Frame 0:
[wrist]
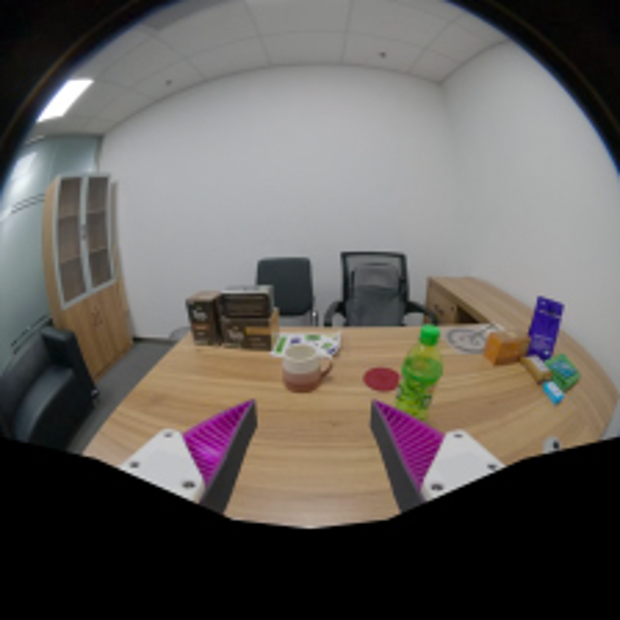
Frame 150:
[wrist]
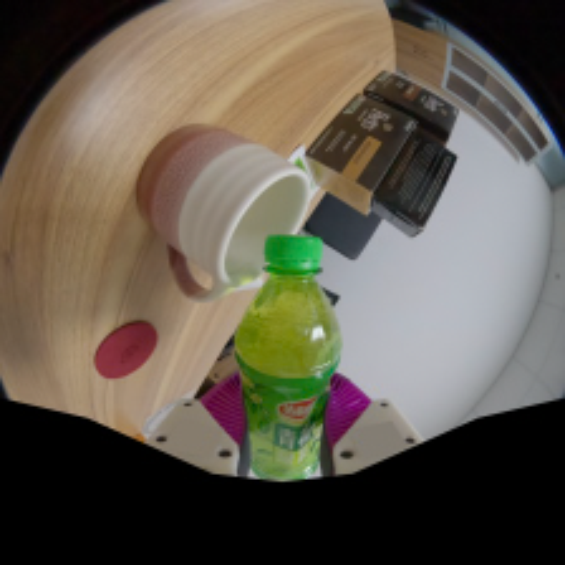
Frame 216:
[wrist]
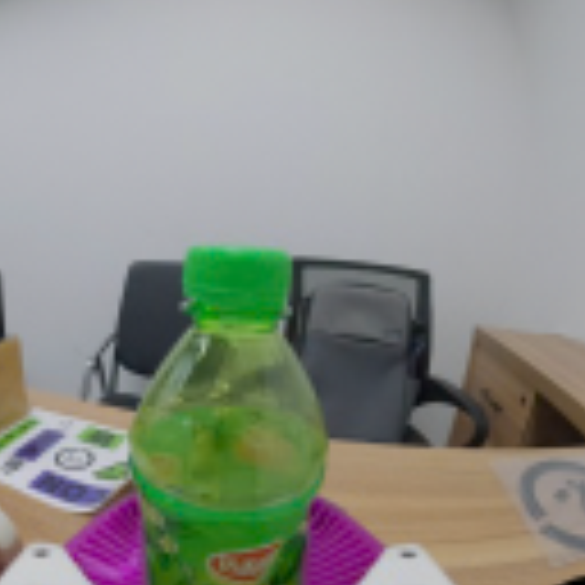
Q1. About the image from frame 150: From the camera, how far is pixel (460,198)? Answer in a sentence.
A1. The camera is separated from pixel (460,198) by 112 cm.

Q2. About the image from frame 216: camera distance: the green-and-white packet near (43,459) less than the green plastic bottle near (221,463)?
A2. no

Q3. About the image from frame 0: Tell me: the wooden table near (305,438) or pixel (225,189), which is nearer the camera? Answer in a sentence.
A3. From the camera's viewpoint, the closer of the wooden table near (305,438) and pixel (225,189) is the wooden table near (305,438).

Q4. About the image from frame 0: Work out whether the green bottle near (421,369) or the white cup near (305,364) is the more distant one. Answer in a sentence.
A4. Of the green bottle near (421,369) and the white cup near (305,364), the one sitting further away is the white cup.

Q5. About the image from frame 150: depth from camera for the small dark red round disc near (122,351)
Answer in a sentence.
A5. Looking through the camera, the small dark red round disc near (122,351) is about 17 cm away.

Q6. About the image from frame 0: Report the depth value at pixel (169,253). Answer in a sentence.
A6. Seen from the camera, pixel (169,253) lies at a depth of 184 cm.

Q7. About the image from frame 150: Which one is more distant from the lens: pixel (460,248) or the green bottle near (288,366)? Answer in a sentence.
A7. Comparing pixel (460,248) with the green bottle near (288,366), the object at greater depth is pixel (460,248).

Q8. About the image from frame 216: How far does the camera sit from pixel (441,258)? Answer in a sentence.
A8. Measured from the camera, pixel (441,258) is 147 cm away.

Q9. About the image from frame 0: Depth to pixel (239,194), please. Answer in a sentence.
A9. The distance from the camera to pixel (239,194) is 166 cm.

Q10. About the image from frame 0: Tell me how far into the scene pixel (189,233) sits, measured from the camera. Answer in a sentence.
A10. The distance between the lens and pixel (189,233) is 178 cm.

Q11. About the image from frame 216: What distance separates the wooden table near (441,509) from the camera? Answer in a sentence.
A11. The distance from the camera to the wooden table near (441,509) comes out to 29 cm.

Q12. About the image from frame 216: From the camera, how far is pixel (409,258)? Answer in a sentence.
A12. The distance from the camera to pixel (409,258) is 147 cm.

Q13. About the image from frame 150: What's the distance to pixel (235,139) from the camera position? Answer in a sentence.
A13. From where the picture was taken, pixel (235,139) is about 10 cm away.

